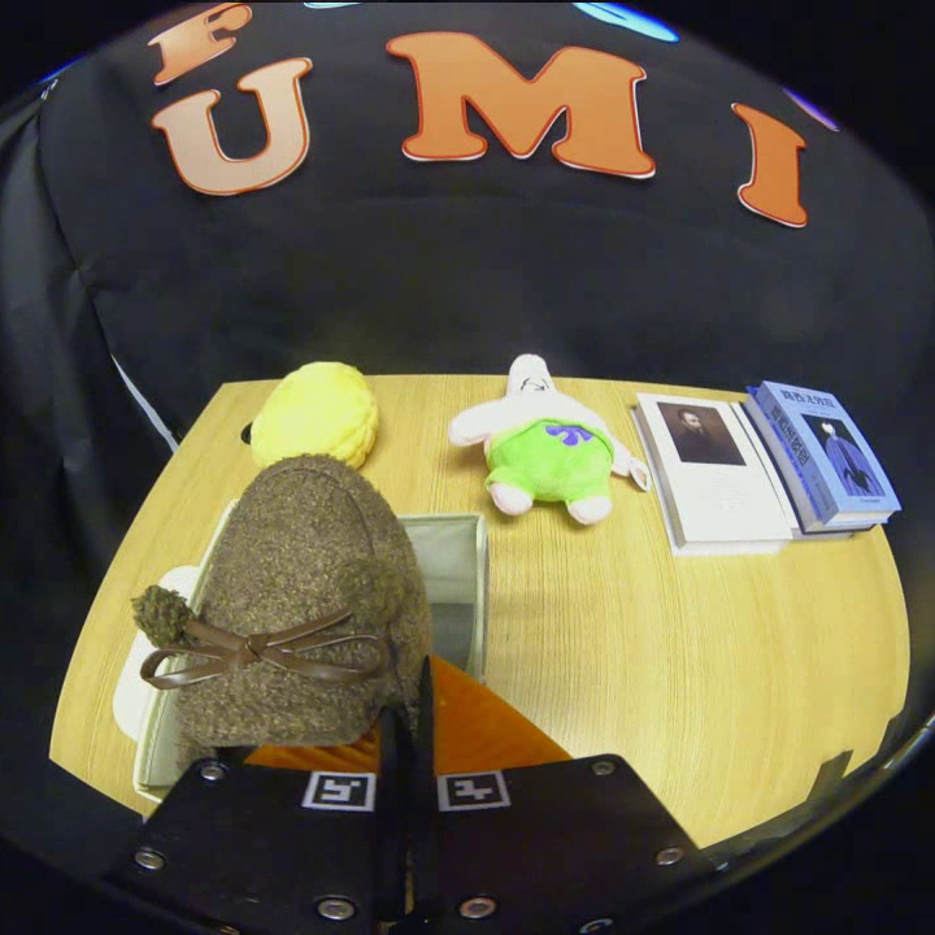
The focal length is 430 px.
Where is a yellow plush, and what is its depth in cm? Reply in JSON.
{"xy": [320, 417], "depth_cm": 46.8}
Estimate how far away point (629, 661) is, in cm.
33.6
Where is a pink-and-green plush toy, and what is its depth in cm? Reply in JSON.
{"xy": [556, 456], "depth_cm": 39.2}
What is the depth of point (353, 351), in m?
0.738
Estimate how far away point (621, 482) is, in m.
0.481
